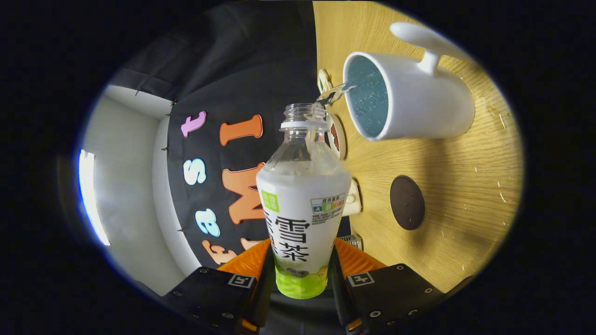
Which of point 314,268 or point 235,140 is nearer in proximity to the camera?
point 314,268

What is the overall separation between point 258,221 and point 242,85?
3.535 ft

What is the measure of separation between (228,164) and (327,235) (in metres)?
0.907

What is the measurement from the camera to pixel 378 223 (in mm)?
328

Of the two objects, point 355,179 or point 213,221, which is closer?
point 355,179

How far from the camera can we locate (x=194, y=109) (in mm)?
948

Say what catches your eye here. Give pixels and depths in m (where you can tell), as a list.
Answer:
- dark round coaster (407,202): 0.200 m
- handle (426,42)
- white cup (409,100)
- white wall (125,186)
- clear uncapped bottle (302,204)
- wooden table (465,186)

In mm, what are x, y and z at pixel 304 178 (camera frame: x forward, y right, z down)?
(75, 1, 3)

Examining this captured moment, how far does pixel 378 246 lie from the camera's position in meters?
0.324

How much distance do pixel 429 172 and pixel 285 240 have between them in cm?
18.8

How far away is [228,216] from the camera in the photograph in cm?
85.6

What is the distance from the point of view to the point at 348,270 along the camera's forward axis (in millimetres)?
80

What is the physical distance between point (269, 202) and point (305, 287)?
4.33 inches

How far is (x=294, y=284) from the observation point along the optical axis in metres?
0.105

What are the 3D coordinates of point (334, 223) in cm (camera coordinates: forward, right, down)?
(9.0, 2.0, 3.6)

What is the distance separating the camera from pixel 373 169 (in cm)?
33.5

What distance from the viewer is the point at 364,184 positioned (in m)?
0.409

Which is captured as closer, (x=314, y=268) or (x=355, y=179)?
(x=314, y=268)
